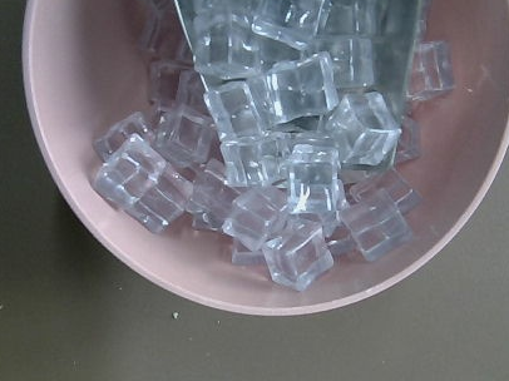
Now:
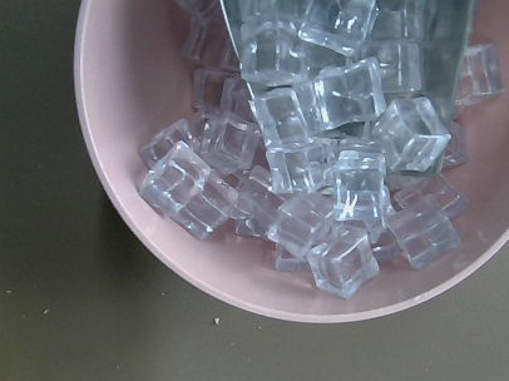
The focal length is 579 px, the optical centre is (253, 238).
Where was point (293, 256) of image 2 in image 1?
[249, 249]
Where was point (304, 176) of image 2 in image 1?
[257, 169]
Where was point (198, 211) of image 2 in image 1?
[154, 204]
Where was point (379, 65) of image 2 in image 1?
[332, 60]
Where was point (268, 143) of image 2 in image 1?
[223, 136]
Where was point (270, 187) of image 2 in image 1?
[225, 180]
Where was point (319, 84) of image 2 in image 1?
[271, 78]
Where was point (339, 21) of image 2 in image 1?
[290, 15]
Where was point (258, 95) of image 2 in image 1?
[212, 88]
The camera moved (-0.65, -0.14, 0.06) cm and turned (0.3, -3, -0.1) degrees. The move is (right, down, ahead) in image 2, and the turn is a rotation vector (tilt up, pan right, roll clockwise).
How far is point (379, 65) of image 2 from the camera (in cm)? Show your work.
Match in image 1: (332, 60)
Lens distortion: small
Corrected for the turn = (332, 60) rotated by (-0.3, 3, 0.1) degrees = (363, 62)
Disparity in x = 363 - 379 = -16 px
Pixels from centre = 363 - 253 = 110 px
Depth = (focal length * move right - pixels from centre * move ahead) / disparity = (579 * (-0.65) - 110 * 0.06) / (-16) = (-376.35 - 6.6) / (-16) = -382.95 / (-16) = 23.9 cm
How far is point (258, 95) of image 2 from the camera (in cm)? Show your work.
Match in image 1: (212, 88)
Lens distortion: small
Corrected for the turn = (212, 88) rotated by (-0.3, 3, 0.1) degrees = (243, 92)
Disparity in x = 243 - 258 = -15 px
Pixels from centre = 243 - 253 = -10 px
Depth = (focal length * move right - pixels from centre * move ahead) / disparity = (579 * (-0.65) - (-10) * 0.06) / (-15) = (-376.35 - (-0.6)) / (-15) = -375.75 / (-15) = 25.1 cm
